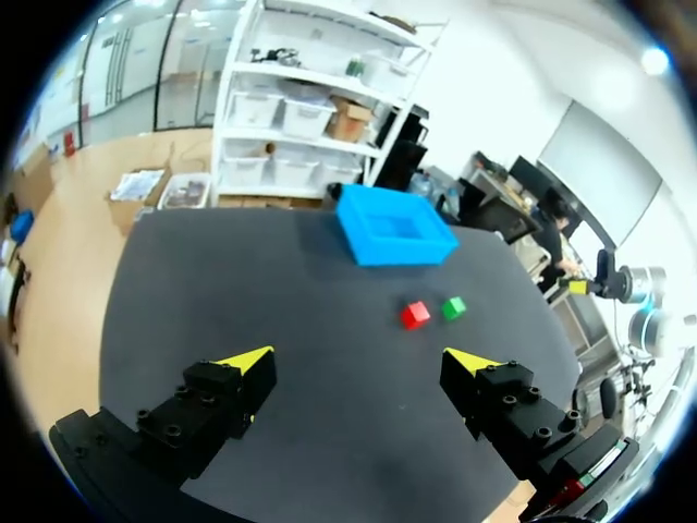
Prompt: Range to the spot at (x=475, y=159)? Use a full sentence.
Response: The spot at (x=475, y=159) lies at roughly 90.8 in from the camera.

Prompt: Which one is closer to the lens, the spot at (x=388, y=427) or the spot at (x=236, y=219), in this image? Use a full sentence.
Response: Checking the spot at (x=388, y=427) against the spot at (x=236, y=219), the one with less depth is the spot at (x=388, y=427).

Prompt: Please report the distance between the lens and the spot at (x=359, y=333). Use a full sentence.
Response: The distance from the camera to the spot at (x=359, y=333) is 12.5 in.

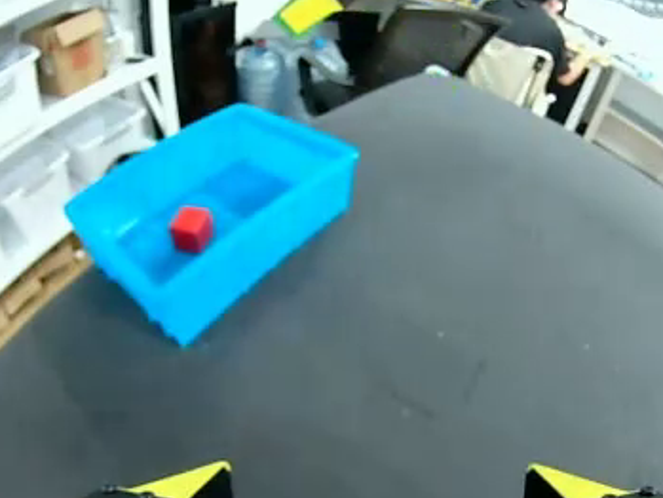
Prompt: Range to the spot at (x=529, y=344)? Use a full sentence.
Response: The spot at (x=529, y=344) lies at roughly 12.3 in from the camera.

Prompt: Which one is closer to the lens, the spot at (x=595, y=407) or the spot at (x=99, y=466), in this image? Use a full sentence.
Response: Checking the spot at (x=595, y=407) against the spot at (x=99, y=466), the one with less depth is the spot at (x=99, y=466).

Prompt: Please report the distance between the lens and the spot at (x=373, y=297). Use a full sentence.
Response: The distance from the camera to the spot at (x=373, y=297) is 13.3 in.

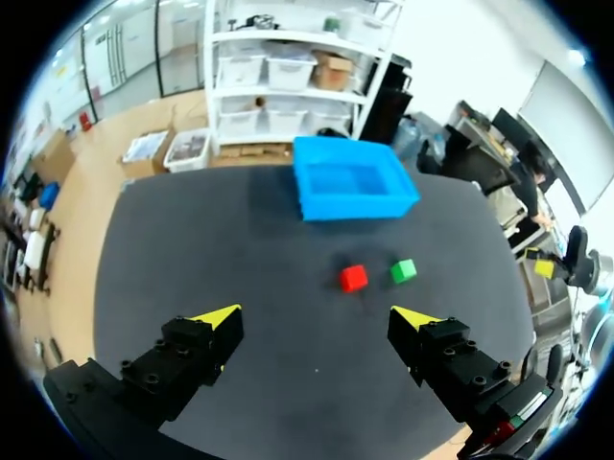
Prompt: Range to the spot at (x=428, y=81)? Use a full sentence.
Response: The spot at (x=428, y=81) lies at roughly 55.8 in from the camera.

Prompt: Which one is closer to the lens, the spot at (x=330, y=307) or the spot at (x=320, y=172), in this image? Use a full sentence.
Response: Checking the spot at (x=330, y=307) against the spot at (x=320, y=172), the one with less depth is the spot at (x=330, y=307).

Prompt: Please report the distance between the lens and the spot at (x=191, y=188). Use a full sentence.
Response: The distance from the camera to the spot at (x=191, y=188) is 13.3 in.

